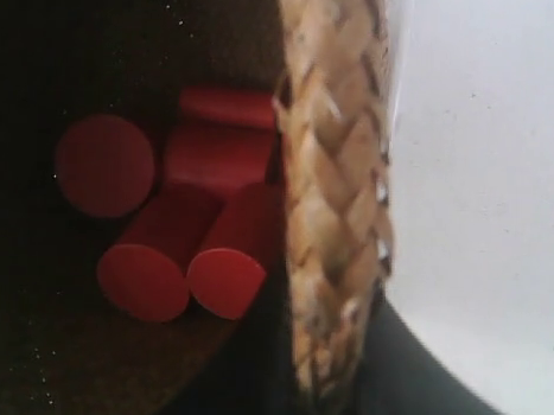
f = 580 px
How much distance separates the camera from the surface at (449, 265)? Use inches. 13
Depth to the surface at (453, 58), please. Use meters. 0.33
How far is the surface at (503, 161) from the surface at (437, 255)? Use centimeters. 6
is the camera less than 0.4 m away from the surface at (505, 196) yes
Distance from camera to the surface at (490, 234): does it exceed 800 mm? no
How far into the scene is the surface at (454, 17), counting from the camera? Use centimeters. 33
